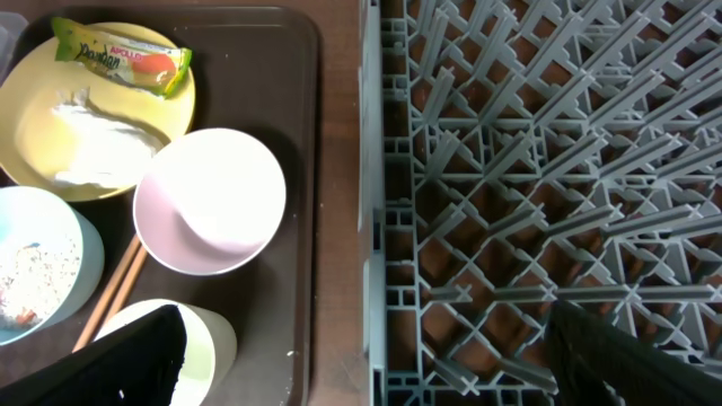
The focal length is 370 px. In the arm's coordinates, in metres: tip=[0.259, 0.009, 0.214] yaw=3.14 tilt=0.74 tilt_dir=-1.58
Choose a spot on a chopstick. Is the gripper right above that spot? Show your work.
Chopstick: pixel (129, 255)
Going straight down, the gripper lands at: (356, 325)
Error right in the image ≈ -0.196 m
Error up in the image ≈ 0.056 m
Image right, in the arm's axes = (cos(yaw), sin(yaw)) = (cos(3.14), sin(3.14)) = (-1.000, 0.002)
Image up, in the arm's axes = (-sin(yaw), cos(yaw)) = (-0.002, -1.000)
Move = error right × image right + error up × image up = -0.196 × (-1.000, 0.002) + 0.056 × (-0.002, -1.000) = (0.196, -0.056) m
Goal = tip + move = (0.259, 0.009) + (0.196, -0.056) = (0.455, -0.047) m
Distance to move = √(0.196² + (-0.056)²) = 0.204 m
Lined up (within 0.02 m)? 0.204 ≥ 0.02, so no
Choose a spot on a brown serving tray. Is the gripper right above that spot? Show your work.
Brown serving tray: pixel (252, 43)
Going straight down, the gripper lands at: (356, 325)
Error right in the image ≈ -0.109 m
Error up in the image ≈ 0.275 m
Image right, in the arm's axes = (cos(yaw), sin(yaw)) = (cos(3.14), sin(3.14)) = (-1.000, 0.002)
Image up, in the arm's axes = (-sin(yaw), cos(yaw)) = (-0.002, -1.000)
Move = error right × image right + error up × image up = -0.109 × (-1.000, 0.002) + 0.275 × (-0.002, -1.000) = (0.108, -0.275) m
Goal = tip + move = (0.259, 0.009) + (0.108, -0.275) = (0.367, -0.266) m
Distance to move = √(0.108² + (-0.275)²) = 0.295 m
Lined up (within 0.02 m)? 0.295 ≥ 0.02, so no
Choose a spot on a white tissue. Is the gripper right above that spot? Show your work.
White tissue: pixel (116, 150)
Going straight down, the gripper lands at: (356, 325)
Error right in the image ≈ -0.206 m
Error up in the image ≈ 0.141 m
Image right, in the arm's axes = (cos(yaw), sin(yaw)) = (cos(3.14), sin(3.14)) = (-1.000, 0.002)
Image up, in the arm's axes = (-sin(yaw), cos(yaw)) = (-0.002, -1.000)
Move = error right × image right + error up × image up = -0.206 × (-1.000, 0.002) + 0.141 × (-0.002, -1.000) = (0.206, -0.141) m
Goal = tip + move = (0.259, 0.009) + (0.206, -0.141) = (0.465, -0.132) m
Distance to move = √(0.206² + (-0.141)²) = 0.250 m
Lined up (within 0.02 m)? 0.250 ≥ 0.02, so no
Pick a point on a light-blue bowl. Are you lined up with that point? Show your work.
Light-blue bowl: pixel (38, 219)
Going straight down, the gripper lands at: (356, 325)
Error right in the image ≈ -0.262 m
Error up in the image ≈ 0.081 m
Image right, in the arm's axes = (cos(yaw), sin(yaw)) = (cos(3.14), sin(3.14)) = (-1.000, 0.002)
Image up, in the arm's axes = (-sin(yaw), cos(yaw)) = (-0.002, -1.000)
Move = error right × image right + error up × image up = -0.262 × (-1.000, 0.002) + 0.081 × (-0.002, -1.000) = (0.262, -0.082) m
Goal = tip + move = (0.259, 0.009) + (0.262, -0.082) = (0.521, -0.073) m
Distance to move = √(0.262² + (-0.082)²) = 0.275 m
Lined up (within 0.02 m)? 0.275 ≥ 0.02, so no
